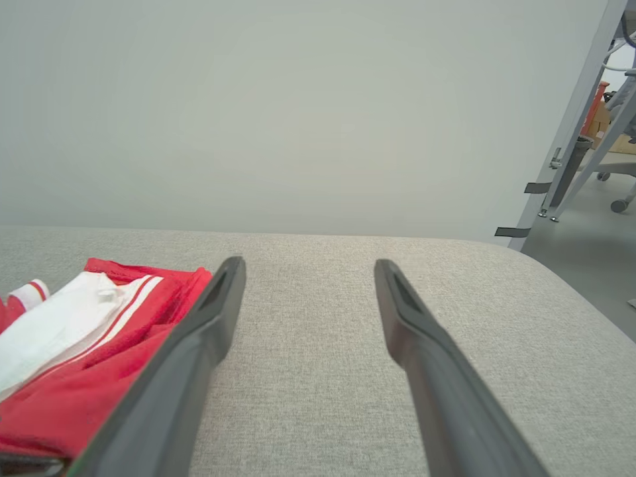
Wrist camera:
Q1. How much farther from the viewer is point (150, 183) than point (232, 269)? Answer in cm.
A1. My estimate is 49.1 cm.

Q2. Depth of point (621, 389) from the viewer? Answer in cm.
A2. That's 24.9 cm.

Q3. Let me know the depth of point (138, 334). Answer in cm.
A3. Roughly 21.1 cm.

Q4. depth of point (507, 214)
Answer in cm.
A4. Point (507, 214) sits about 63.7 cm away.

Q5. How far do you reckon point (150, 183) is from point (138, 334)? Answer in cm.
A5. About 45.8 cm, straight-line.

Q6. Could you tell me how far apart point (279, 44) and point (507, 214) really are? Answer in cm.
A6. Straight line: 50.8 cm.

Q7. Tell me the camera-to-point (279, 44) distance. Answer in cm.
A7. Somewhere near 47.7 cm.

